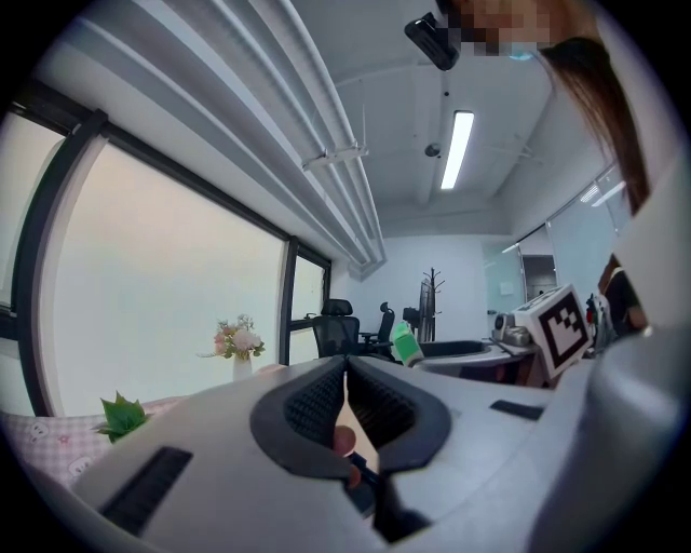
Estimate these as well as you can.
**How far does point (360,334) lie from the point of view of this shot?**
8.5 feet

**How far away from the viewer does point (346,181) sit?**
4.1 feet

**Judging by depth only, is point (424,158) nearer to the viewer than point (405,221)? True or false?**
true

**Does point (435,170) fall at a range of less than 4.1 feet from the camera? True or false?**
false

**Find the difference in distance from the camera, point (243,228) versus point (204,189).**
1.3 feet

